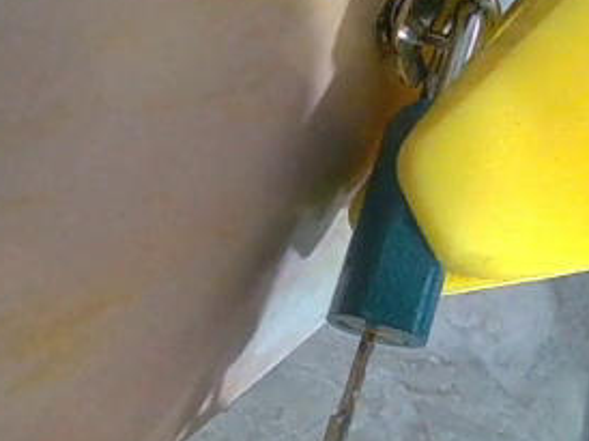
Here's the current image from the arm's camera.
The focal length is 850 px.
Based on this photo, what's the distance between the padlock near [390, 259] and point [426, 366]? -> ~10.5 inches
Please identify which of point [385, 173] and point [228, 11] is nearest the camera. -> point [228, 11]
What depth would a depth sensor at the camera report for the padlock near [390, 259]? -> ~3.2 inches
Tell which is farther away: point [400, 297] or point [426, 366]. -> point [426, 366]
